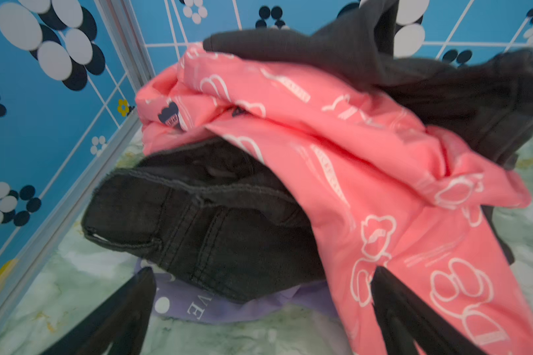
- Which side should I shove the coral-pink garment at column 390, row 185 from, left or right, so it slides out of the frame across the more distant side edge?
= right
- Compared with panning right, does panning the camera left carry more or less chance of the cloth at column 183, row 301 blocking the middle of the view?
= more
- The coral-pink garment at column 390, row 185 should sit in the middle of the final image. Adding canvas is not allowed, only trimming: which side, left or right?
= left
